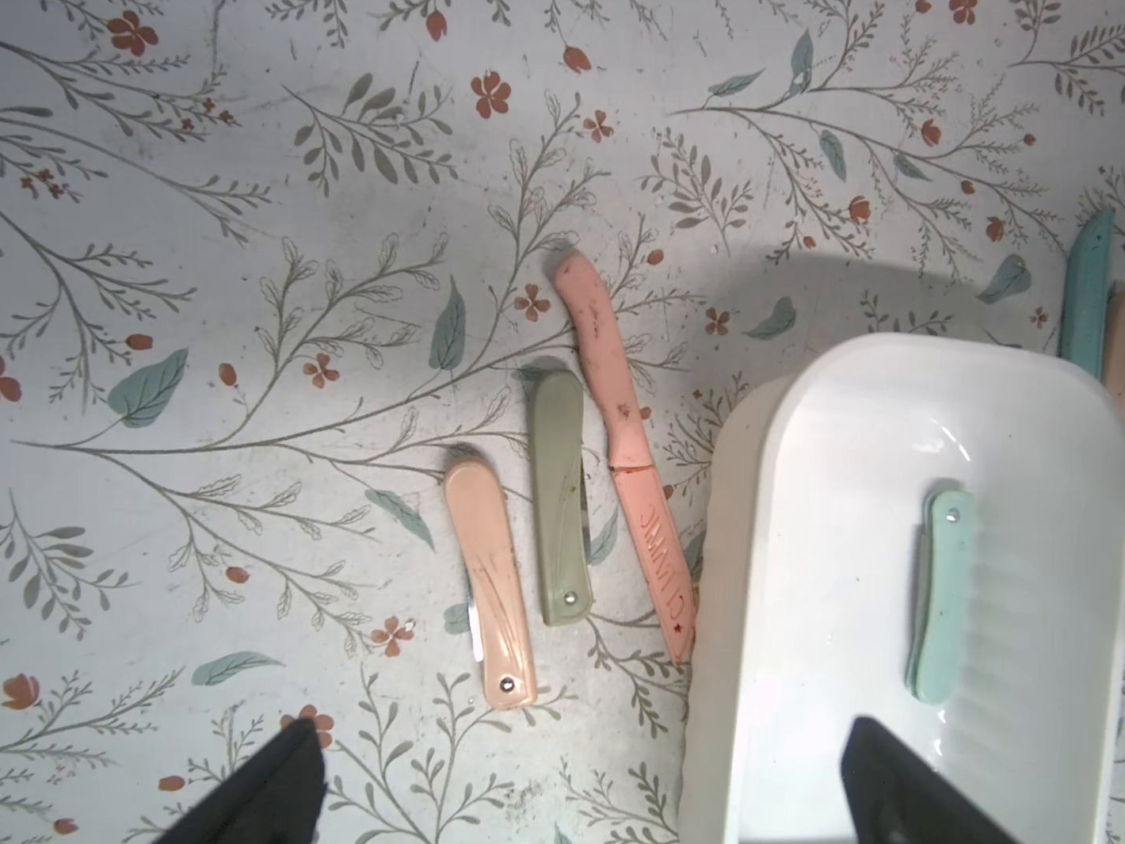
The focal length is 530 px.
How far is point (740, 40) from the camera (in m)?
0.24
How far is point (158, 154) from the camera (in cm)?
19.6
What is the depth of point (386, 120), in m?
0.21
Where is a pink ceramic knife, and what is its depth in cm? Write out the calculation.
Position in the image: (577, 282)
Edge pixels: (570, 253), (690, 647)
Size in pixels = sqrt((690 - 570)^2 + (647 - 253)^2) = 412 px
Real size ≈ 16.8 cm
Distance = focal length * real size / size in pixels = 530 * 16.8 / 412 = 21.6 cm
